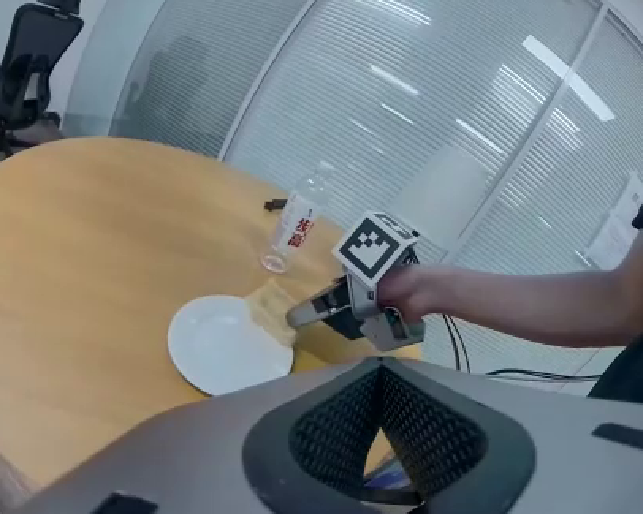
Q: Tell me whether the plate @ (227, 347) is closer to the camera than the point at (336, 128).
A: yes
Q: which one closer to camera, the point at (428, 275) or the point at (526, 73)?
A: the point at (428, 275)
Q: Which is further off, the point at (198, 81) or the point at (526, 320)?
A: the point at (198, 81)
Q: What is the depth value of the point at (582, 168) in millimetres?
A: 590 millimeters
